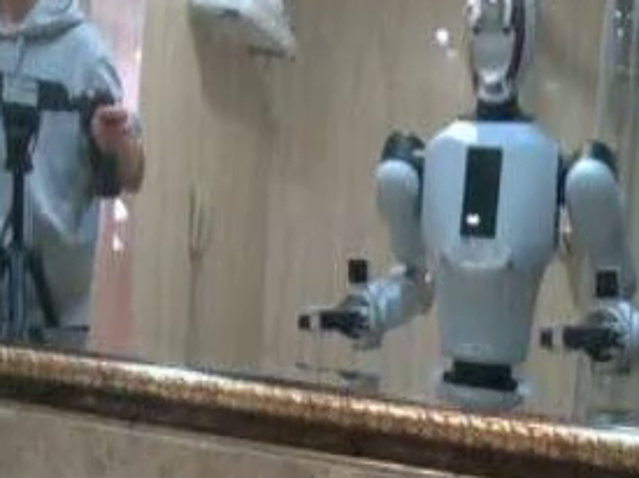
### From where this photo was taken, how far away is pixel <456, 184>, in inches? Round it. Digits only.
60

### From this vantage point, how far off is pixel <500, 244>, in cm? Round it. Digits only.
148

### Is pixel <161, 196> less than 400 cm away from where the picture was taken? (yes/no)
Yes.

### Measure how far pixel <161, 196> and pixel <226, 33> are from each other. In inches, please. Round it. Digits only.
22

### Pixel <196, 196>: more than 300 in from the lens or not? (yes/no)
No.

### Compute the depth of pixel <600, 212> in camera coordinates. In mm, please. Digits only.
1444

